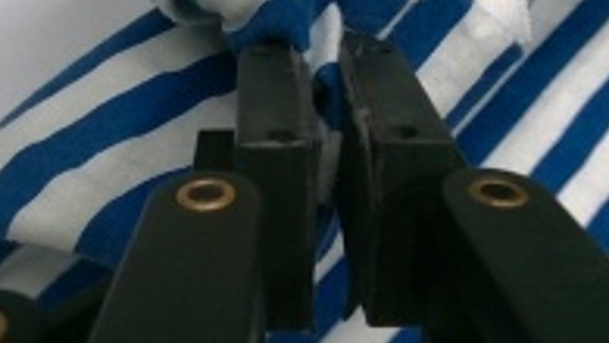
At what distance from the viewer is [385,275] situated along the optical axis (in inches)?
3.46

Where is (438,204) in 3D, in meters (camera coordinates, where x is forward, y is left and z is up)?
(0.080, -0.015, -0.004)

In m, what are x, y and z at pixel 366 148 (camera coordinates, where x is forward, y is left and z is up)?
(0.086, -0.008, 0.003)

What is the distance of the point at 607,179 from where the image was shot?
165mm

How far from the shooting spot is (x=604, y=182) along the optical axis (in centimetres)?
16.5

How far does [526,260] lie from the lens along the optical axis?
68 mm

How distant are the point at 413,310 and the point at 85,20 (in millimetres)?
103

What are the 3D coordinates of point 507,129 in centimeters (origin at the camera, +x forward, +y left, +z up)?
(16.3, -4.8, 1.0)

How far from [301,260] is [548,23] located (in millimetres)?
116

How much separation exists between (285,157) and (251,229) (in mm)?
14

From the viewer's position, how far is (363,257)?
8.9cm

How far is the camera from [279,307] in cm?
8.8

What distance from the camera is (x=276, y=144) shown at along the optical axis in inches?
3.28

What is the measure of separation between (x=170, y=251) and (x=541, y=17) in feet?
0.442

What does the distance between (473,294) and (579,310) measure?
11mm

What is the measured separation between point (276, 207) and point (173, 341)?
0.030 metres

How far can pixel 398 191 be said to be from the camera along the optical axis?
8.5 centimetres

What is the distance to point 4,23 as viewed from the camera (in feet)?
0.484
